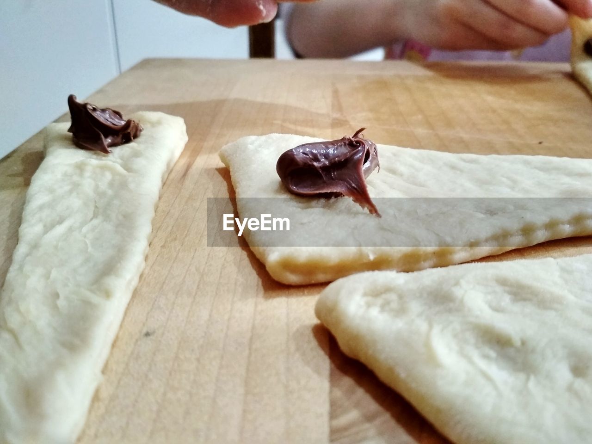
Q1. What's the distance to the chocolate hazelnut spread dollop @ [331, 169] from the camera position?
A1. Close to 9.4 inches.

